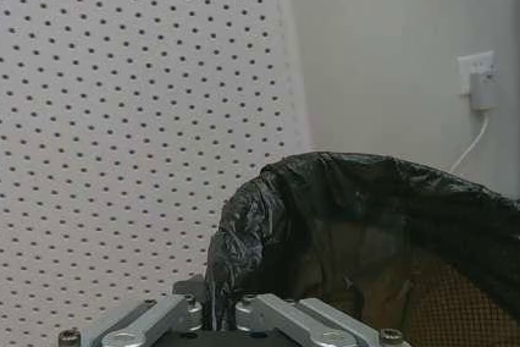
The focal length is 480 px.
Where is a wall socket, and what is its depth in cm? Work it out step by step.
Pixel: (481, 62)
Edges: (460, 74), (494, 71)
Size in the image = sqrt((494 - 460)**2 + (74 - 71)**2) = 34 px
True size ~ 7.0 cm
Depth = focal length * true size / size in the image = 480 * 7.0 / 34 = 98.8 cm
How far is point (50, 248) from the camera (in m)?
0.496
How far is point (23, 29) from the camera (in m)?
0.446
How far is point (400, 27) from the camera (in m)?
1.026
